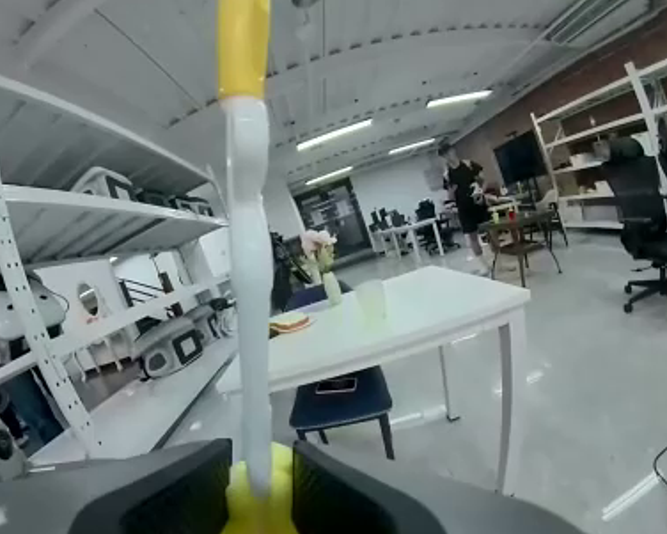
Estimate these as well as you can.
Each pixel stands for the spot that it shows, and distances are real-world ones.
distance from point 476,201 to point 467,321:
3.02 metres
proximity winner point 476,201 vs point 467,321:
point 467,321
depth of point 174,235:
1.69 metres
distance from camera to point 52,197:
0.52 metres
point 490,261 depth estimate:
3.40 metres
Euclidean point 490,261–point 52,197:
4.04 metres
